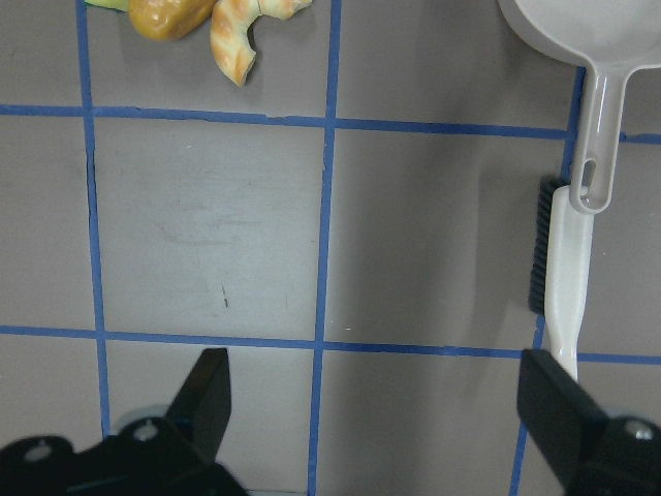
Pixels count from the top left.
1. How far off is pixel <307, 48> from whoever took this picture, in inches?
Estimated at 18.2in.
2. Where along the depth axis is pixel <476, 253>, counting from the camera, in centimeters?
It's roughly 50.9cm from the lens.
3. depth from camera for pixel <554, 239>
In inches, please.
Roughly 17.5in from the viewpoint.
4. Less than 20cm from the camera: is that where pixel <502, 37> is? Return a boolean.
false
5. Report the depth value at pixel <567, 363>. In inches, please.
I'd estimate 18.4in.
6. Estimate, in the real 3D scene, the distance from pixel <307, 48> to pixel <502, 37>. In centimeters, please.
Somewhere around 18.7cm.
